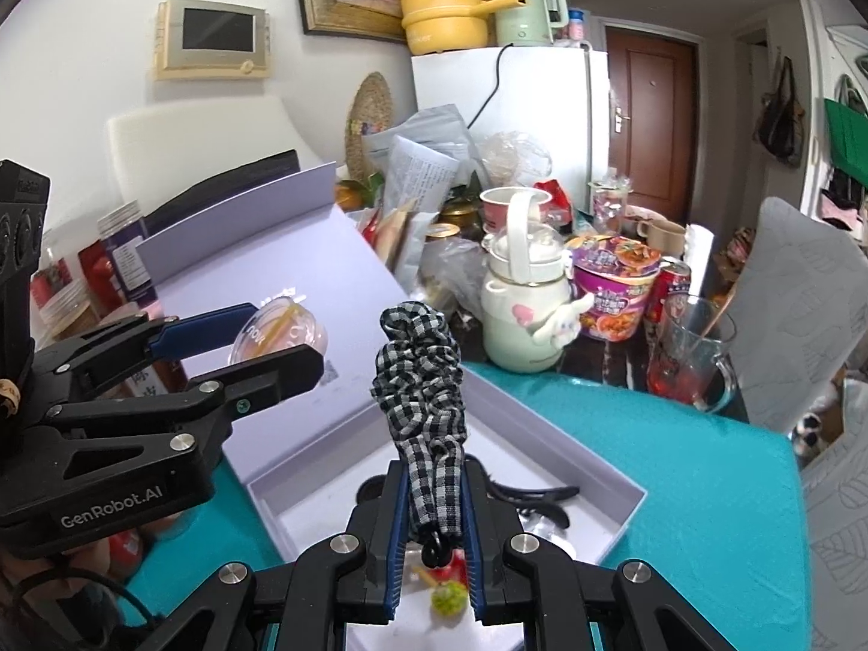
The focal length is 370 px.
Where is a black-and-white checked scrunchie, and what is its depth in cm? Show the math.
Position in the image: (416, 380)
Opposite edges: (387, 422), (464, 417)
Span in pixels = sqrt((464 - 387)^2 + (422 - 417)^2) = 77 px
True span: about 2.6 cm
Depth = focal length * true span / span in pixels = 370 * 2.6 / 77 = 12.5 cm
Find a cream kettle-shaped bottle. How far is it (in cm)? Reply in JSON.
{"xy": [530, 313], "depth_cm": 35.1}
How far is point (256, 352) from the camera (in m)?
0.15
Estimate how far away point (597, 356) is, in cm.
43.5
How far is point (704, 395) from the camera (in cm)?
31.8
